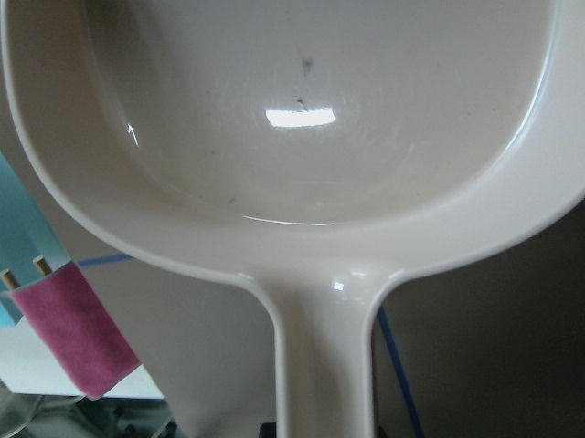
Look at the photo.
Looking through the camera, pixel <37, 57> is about 16.4 centimetres away.
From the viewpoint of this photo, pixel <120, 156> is 18.1 centimetres away.
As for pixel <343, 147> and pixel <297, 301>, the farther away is pixel <343, 147>.
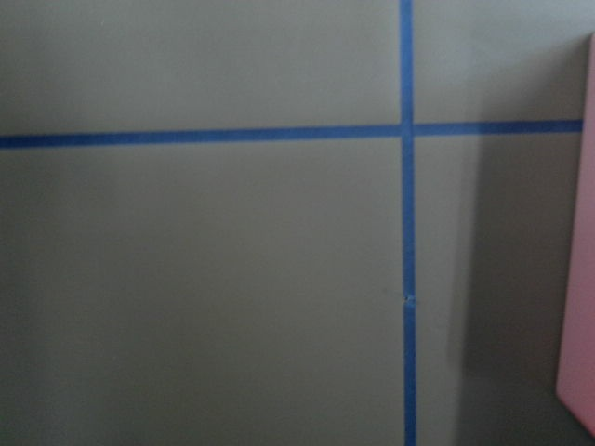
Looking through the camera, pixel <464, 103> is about 32.9 centimetres away.
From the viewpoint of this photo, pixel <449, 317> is 34.8 centimetres away.
